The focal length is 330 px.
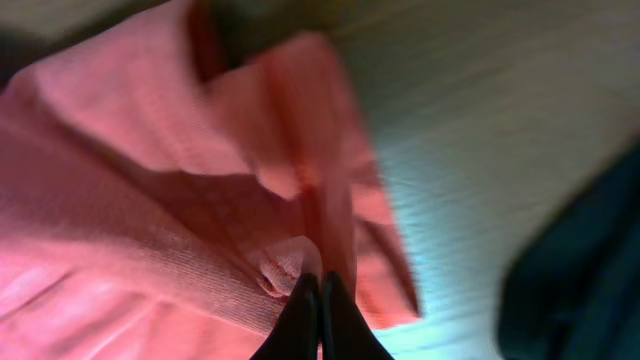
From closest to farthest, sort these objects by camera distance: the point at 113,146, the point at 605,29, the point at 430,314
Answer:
the point at 605,29 < the point at 113,146 < the point at 430,314

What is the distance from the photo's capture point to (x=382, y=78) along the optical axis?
11.0cm

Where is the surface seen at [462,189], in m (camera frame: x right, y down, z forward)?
(0.058, 0.004, 0.129)

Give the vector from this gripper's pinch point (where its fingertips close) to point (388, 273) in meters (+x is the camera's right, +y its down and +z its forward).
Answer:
(0.032, 0.008, 0.050)

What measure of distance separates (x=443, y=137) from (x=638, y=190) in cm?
7.5

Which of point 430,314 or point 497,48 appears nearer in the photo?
point 497,48

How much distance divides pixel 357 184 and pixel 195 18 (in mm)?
80

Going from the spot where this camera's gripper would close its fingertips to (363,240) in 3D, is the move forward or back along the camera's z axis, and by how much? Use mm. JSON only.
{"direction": "forward", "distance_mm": 43}

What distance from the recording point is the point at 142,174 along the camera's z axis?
0.412ft

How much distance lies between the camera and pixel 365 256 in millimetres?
140

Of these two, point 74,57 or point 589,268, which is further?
point 589,268

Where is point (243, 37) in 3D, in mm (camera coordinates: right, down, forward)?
(-24, -46, 106)

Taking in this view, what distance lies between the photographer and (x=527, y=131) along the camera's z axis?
0.382ft

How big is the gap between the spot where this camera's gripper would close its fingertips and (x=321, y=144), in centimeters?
5.2

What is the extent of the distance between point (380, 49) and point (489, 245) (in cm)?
9.6

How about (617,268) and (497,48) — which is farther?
(617,268)

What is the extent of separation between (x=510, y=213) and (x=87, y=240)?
17.0 centimetres

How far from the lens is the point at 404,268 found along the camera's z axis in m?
0.146

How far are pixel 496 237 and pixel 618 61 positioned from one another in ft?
0.245

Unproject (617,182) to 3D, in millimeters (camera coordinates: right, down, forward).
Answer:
(113, 2, 121)

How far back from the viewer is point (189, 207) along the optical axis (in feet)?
0.422

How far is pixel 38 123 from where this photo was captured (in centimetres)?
11.9

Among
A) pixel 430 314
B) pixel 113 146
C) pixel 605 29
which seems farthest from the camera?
pixel 430 314

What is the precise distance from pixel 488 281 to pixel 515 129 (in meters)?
0.074

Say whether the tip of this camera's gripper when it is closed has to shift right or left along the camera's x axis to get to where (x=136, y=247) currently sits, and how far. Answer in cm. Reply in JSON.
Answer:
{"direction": "left", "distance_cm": 7.1}

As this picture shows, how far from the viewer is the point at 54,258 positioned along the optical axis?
132 mm

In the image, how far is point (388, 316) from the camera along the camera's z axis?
0.501ft
